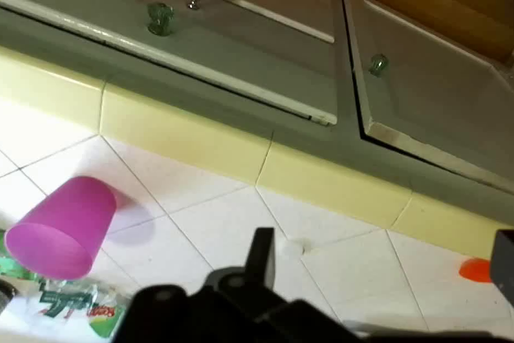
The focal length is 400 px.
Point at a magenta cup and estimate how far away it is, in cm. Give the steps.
Location: (56, 237)
Edge pixels: (42, 201), (94, 260)
Apparent size = sqrt((94 - 42)**2 + (260 - 201)**2) = 79 px
Actual size ~ 7.3 cm
Depth = focal length * actual size / apparent size = 400 * 7.3 / 79 = 37.0 cm
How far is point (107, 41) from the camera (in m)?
0.41
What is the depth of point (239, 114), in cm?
40.6
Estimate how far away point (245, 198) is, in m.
0.42
